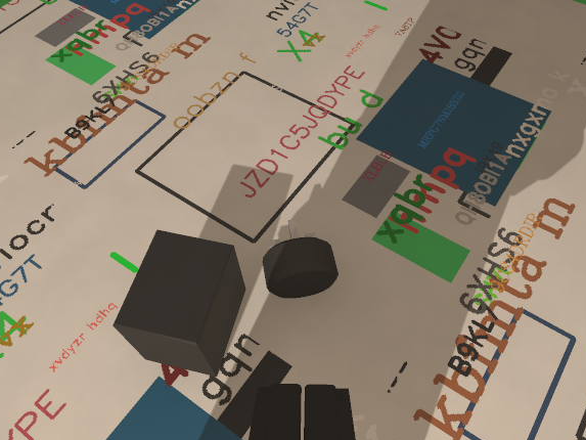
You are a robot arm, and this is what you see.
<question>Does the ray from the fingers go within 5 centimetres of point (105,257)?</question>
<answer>No</answer>
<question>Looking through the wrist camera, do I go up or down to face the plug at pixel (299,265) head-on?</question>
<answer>up</answer>
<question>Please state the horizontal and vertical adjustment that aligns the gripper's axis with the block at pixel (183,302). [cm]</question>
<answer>left 5.8, up 0.8</answer>
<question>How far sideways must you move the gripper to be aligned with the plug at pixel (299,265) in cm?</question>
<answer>left 0.3</answer>
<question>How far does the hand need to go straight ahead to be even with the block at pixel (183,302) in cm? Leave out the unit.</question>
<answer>7.7</answer>
